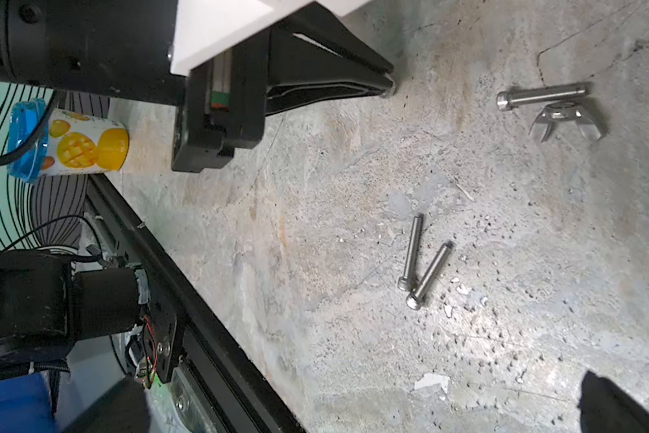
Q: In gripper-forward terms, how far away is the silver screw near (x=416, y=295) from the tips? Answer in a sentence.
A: Ignoring sideways offset, the silver screw near (x=416, y=295) is ahead of the fingertips along the tool axis by 0.103 m.
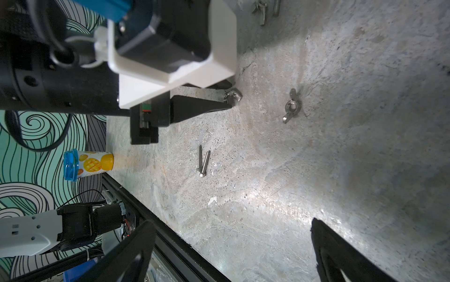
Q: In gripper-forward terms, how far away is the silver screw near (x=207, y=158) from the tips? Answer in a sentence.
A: Ignoring sideways offset, the silver screw near (x=207, y=158) is ahead of the fingertips along the tool axis by 0.125 m.
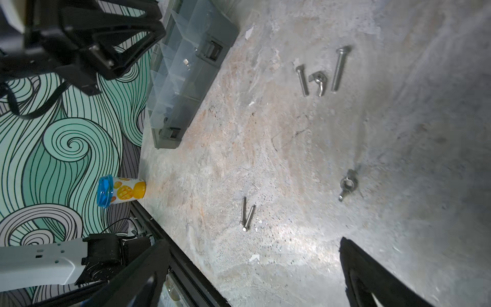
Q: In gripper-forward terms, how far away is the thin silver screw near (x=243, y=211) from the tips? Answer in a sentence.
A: Ignoring sideways offset, the thin silver screw near (x=243, y=211) is ahead of the fingertips along the tool axis by 0.125 m.
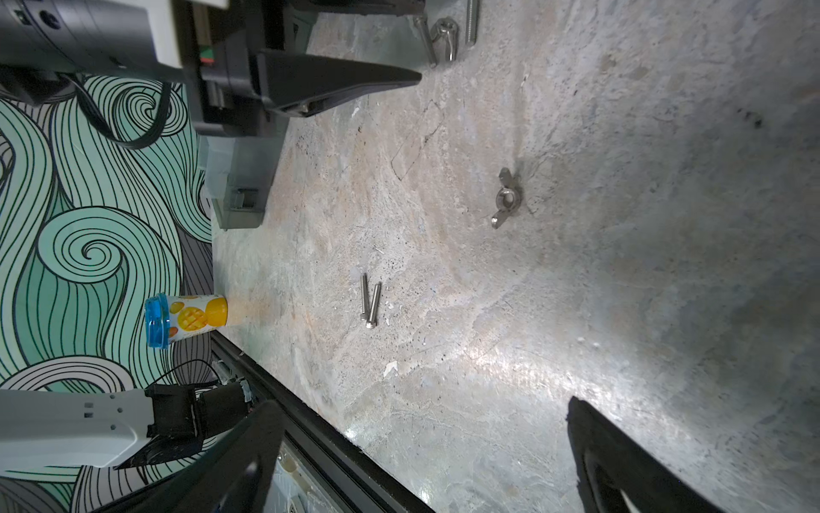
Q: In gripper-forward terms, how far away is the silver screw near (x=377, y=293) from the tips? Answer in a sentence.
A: Ignoring sideways offset, the silver screw near (x=377, y=293) is ahead of the fingertips along the tool axis by 0.132 m.
